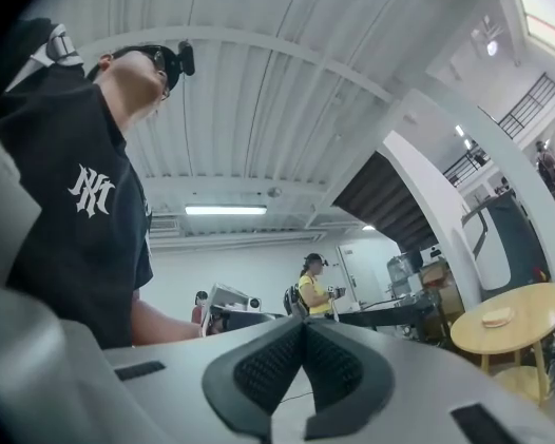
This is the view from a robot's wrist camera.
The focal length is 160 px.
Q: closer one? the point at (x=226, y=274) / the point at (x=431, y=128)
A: the point at (x=226, y=274)
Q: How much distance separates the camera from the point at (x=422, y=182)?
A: about 1.41 m
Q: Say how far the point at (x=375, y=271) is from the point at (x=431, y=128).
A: about 5.59 m
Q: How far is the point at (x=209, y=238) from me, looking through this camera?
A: about 3.00 m
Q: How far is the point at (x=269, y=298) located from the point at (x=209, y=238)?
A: about 1.67 m
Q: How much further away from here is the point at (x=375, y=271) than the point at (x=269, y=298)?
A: about 0.81 m
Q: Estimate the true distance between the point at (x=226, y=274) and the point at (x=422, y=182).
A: about 3.59 m
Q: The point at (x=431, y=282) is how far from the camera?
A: about 1.31 m
